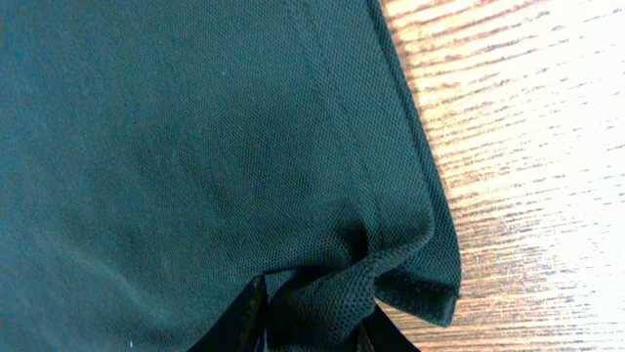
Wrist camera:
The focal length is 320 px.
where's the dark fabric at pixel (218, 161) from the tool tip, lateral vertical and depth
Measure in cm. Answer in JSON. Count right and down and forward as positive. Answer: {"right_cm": -3.0, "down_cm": -3.1, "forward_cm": 2.6}
